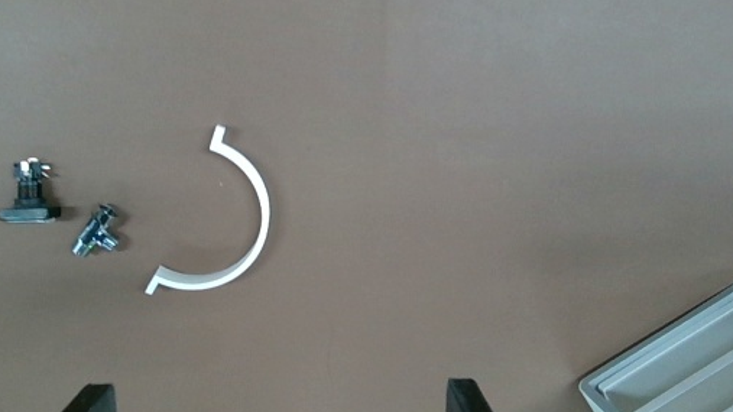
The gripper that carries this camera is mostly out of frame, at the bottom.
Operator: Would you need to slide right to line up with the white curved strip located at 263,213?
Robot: No
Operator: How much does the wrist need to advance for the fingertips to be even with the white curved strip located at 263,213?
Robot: 0.435 m
